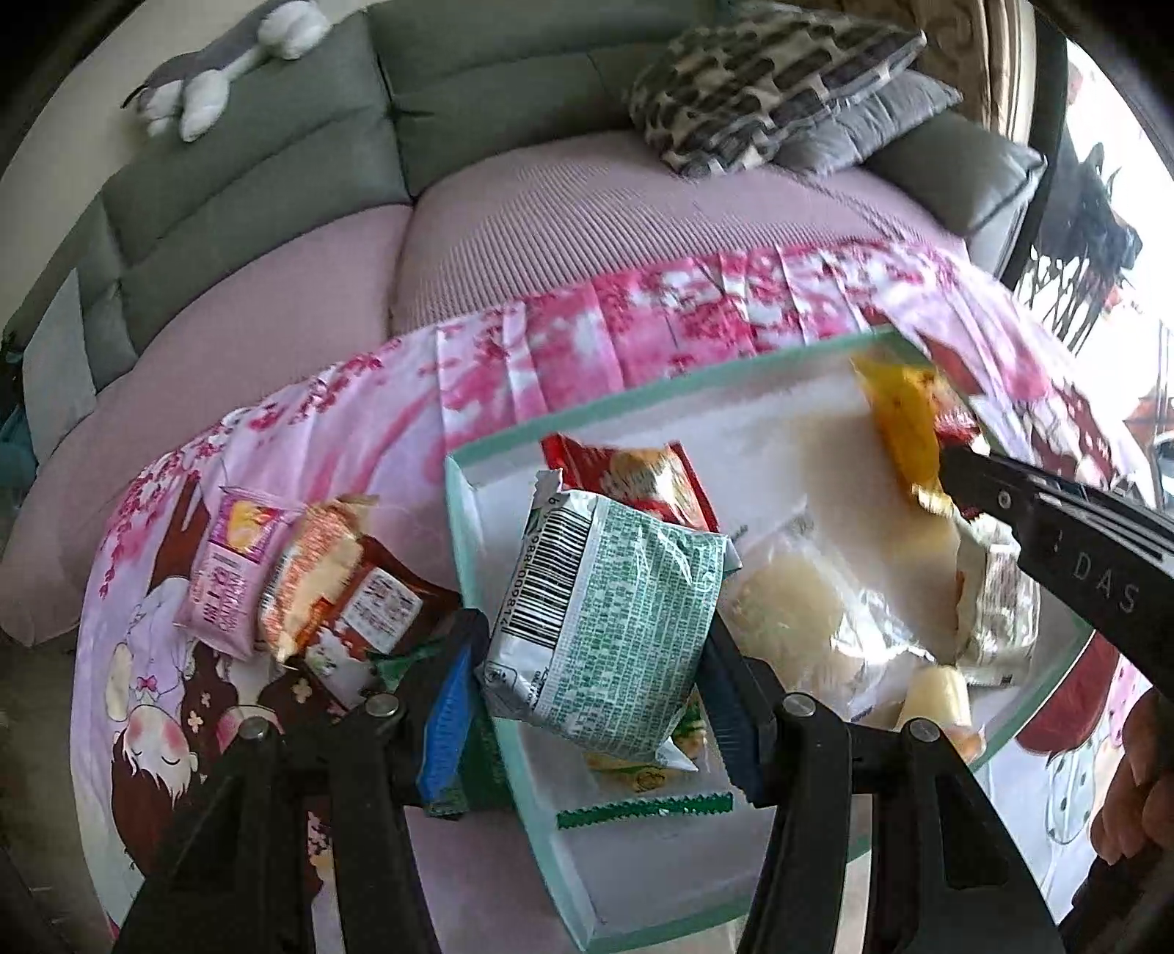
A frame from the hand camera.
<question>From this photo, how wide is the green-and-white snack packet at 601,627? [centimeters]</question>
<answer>4.8 cm</answer>
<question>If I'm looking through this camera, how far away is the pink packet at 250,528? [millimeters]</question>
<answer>213 mm</answer>
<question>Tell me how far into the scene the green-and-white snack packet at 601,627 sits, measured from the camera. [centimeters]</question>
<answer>10.0 cm</answer>
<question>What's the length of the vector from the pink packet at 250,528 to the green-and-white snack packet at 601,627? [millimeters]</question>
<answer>231 mm</answer>
